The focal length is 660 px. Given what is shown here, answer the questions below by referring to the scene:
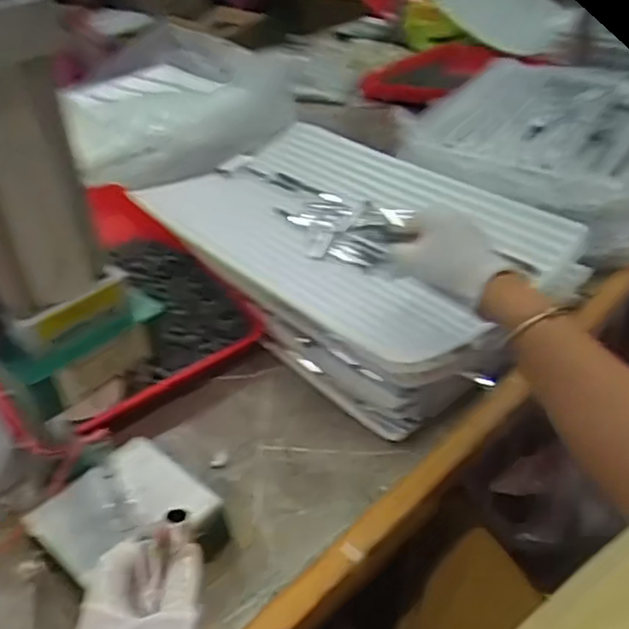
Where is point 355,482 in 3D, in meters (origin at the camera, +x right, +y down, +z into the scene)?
(0.040, 0.164, 0.645)

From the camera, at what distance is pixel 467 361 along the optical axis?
2.206 feet

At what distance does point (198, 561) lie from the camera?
1.356 ft

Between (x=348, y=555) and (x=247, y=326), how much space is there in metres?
0.318

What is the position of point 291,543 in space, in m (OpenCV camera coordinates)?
(-0.020, 0.202, 0.583)

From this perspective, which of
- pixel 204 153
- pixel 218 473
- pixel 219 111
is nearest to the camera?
pixel 218 473

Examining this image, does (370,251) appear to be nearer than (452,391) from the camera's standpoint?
No

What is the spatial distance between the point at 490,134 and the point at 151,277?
0.546 m

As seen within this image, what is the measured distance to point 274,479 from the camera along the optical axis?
25.67 inches

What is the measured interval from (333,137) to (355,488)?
58.4 cm

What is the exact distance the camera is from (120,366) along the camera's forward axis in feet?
1.419

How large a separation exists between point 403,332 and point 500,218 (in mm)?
256

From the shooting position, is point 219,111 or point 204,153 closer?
point 204,153

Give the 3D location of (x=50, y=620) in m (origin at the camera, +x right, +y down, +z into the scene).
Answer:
(-0.214, 0.249, 0.538)

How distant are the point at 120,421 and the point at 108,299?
303 millimetres

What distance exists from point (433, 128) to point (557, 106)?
20.5 cm

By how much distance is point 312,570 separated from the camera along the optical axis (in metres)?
0.543

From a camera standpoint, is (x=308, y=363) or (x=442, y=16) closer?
(x=308, y=363)

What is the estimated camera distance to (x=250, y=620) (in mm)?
533

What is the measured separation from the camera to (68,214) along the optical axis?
0.397 m

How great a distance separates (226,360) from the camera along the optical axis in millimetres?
762

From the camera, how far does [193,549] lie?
41.8 centimetres

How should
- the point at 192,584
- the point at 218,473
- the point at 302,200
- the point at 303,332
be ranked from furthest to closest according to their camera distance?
the point at 302,200
the point at 303,332
the point at 218,473
the point at 192,584
